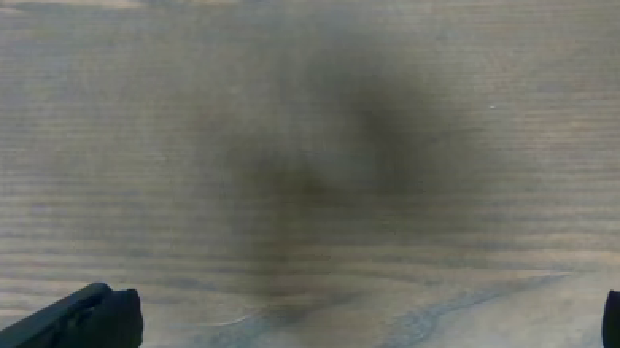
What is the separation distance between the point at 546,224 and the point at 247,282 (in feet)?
0.522

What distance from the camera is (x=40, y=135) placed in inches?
12.18

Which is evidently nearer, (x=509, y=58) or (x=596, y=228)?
(x=596, y=228)

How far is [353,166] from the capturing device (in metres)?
0.286

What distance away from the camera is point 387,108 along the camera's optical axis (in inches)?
11.60

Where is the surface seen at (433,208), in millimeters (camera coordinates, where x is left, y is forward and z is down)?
(-66, 274, 19)

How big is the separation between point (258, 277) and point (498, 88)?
0.564 feet

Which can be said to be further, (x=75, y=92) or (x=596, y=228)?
(x=75, y=92)

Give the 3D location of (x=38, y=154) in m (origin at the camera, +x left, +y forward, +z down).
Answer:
(0.149, 0.305, -0.011)

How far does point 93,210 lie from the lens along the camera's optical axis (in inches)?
11.51

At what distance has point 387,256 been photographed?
0.882ft

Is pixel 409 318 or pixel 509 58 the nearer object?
pixel 409 318

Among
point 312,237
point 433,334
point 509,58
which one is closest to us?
point 433,334

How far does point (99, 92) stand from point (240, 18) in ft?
0.307

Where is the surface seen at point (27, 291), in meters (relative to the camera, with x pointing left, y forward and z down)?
(0.139, 0.282, 0.058)

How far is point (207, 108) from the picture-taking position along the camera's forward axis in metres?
0.305

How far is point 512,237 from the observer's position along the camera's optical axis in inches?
10.44

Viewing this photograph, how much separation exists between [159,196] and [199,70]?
3.06 inches

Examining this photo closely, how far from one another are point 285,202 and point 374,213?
4.8cm

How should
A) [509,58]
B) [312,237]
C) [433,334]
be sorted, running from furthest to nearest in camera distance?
[509,58]
[312,237]
[433,334]

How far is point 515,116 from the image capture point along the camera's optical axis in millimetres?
286

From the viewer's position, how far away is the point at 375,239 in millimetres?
272

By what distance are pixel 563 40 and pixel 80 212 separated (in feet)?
0.969
